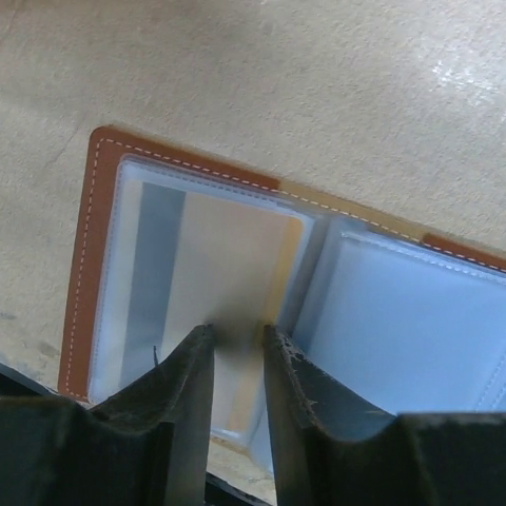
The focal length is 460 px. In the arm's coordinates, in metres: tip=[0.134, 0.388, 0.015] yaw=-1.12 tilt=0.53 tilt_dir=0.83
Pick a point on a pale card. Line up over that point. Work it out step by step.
Pale card: pixel (233, 253)
Where the gripper would land: (243, 333)
Gap right in the image ≈ -0.002 m
Gap up in the image ≈ 0.029 m
Image right, in the arm's axes = (cos(yaw), sin(yaw)) = (cos(-1.12), sin(-1.12)) = (0.436, -0.900)
Image up, in the arm's axes = (-sin(yaw), cos(yaw)) = (0.900, 0.436)
Move = gap right × image right + gap up × image up = -0.002 × (0.436, -0.900) + 0.029 × (0.900, 0.436) = (0.025, 0.014) m
Target = tip + move = (0.134, 0.388) + (0.025, 0.014) = (0.159, 0.402) m
Length of the move = √(0.025² + 0.014²) = 0.029 m
Lined up to begin with (within 0.02 m)? 0.029 ≥ 0.02, so no
